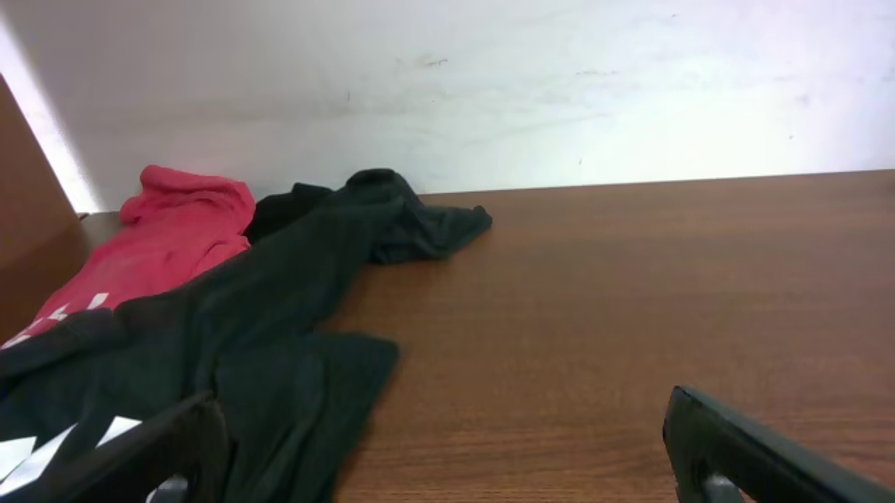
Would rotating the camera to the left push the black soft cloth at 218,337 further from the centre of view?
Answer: no
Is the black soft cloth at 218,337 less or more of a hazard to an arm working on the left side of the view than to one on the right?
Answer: more
